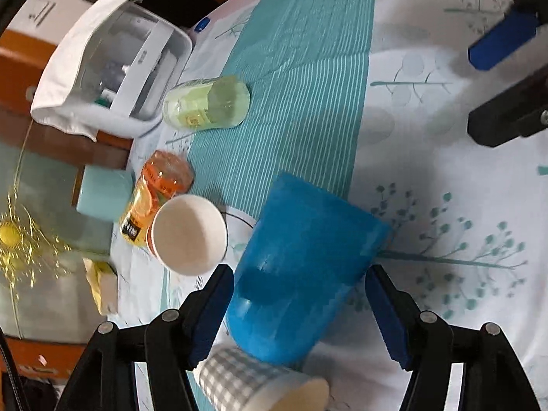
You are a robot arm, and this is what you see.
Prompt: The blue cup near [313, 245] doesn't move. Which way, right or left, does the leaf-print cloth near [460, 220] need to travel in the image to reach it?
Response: Left

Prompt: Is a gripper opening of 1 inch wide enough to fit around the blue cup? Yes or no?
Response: No

